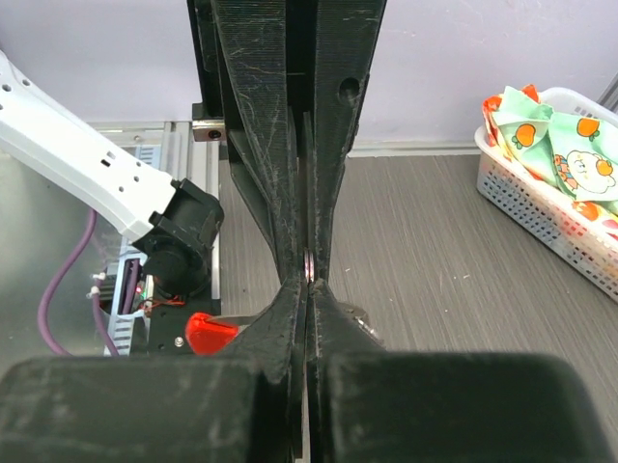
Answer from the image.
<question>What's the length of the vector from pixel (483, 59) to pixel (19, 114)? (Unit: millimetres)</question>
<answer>654 mm.</answer>
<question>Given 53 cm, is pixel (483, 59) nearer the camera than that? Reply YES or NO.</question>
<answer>NO.</answer>
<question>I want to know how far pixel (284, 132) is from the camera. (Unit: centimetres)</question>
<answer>14.4 cm.</answer>
